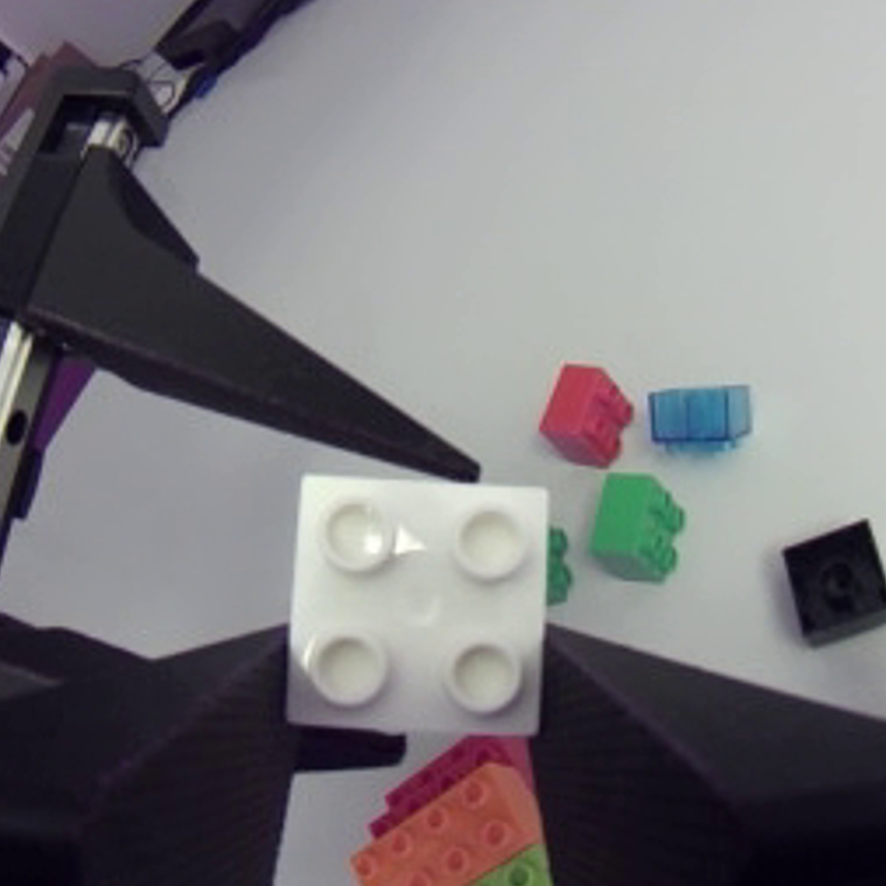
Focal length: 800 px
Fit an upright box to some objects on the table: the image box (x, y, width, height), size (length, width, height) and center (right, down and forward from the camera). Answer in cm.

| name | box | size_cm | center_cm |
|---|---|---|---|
| blue translucent toy brick | [648, 385, 105, 67] | [3.6, 2.2, 2.9] | [10.1, -0.4, 29.1] |

